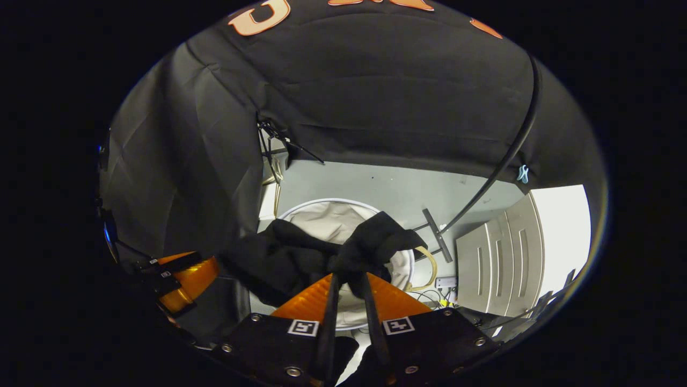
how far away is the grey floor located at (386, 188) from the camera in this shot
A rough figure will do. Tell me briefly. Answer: The depth is 1.03 meters.
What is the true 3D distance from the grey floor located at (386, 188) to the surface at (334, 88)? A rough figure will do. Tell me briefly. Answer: Somewhere around 0.71 meters.
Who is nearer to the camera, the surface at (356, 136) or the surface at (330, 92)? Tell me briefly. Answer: The surface at (330, 92), by the look of it.
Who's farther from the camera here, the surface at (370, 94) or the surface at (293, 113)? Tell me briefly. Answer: The surface at (293, 113) is further.
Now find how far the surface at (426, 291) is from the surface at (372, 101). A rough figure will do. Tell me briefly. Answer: Estimated: 1.04 meters.
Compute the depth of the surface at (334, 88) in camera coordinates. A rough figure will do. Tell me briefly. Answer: It's 0.60 meters away.
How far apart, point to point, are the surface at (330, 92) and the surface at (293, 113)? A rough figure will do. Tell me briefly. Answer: Best guess: 0.25 meters.
